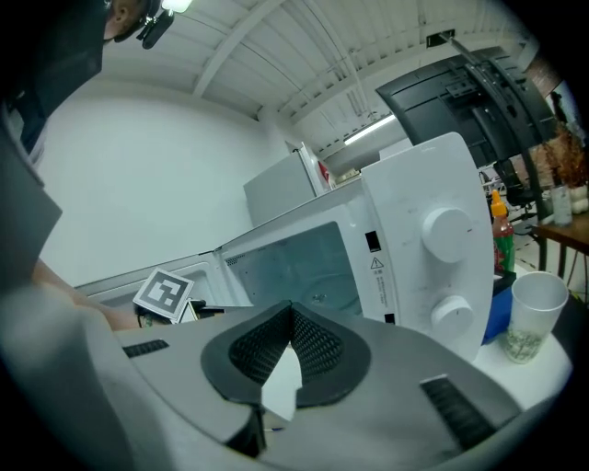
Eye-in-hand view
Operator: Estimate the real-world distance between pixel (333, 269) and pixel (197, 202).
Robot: 89.4 cm
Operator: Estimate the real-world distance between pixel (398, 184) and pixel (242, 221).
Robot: 104.7 cm
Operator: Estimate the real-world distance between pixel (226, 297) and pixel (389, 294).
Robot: 33.4 cm
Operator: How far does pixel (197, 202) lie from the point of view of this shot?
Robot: 79.3 cm
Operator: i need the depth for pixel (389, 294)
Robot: 13.6 cm
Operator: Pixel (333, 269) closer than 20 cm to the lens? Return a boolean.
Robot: false
